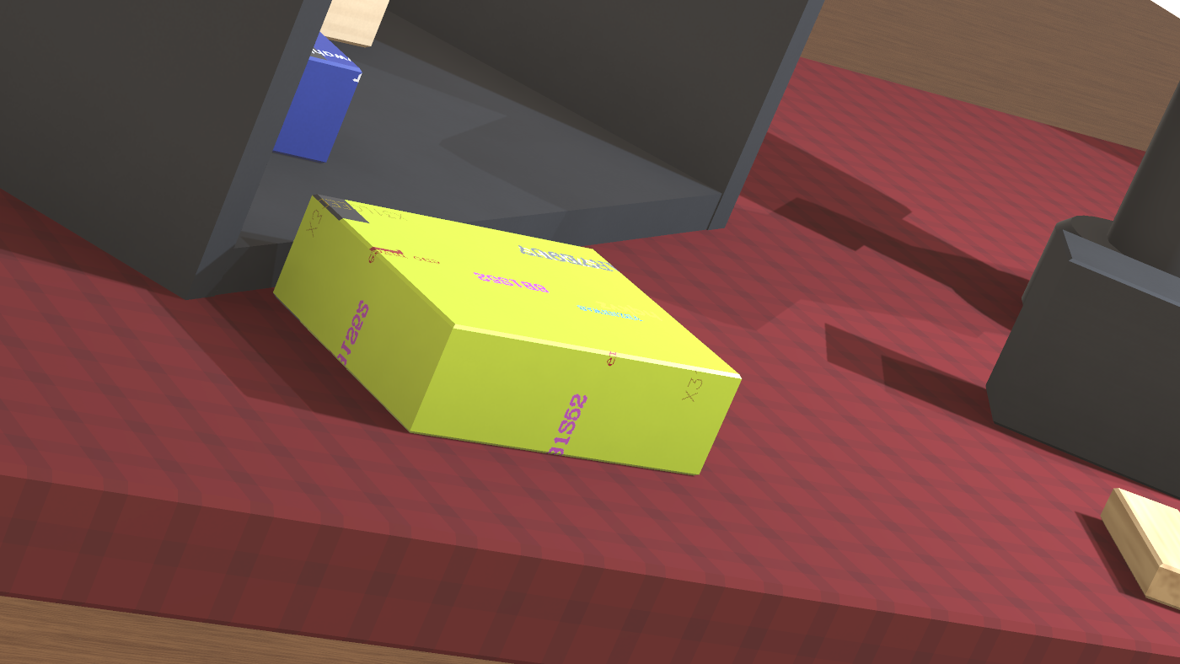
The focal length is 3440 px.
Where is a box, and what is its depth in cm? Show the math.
Position in the image: (504, 338)
Edge pixels: (275, 295), (737, 388)
Size in pixels = sqrt((737 - 275)^2 + (388 - 295)^2) = 471 px
Real size: about 11.7 cm
Distance = focal length * real size / size in pixels = 3440 * 11.7 / 471 = 85.5 cm
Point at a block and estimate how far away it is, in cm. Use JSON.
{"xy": [1147, 543], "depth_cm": 92.9}
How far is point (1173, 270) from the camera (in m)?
1.129
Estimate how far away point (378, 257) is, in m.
0.826
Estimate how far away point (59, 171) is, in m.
0.844
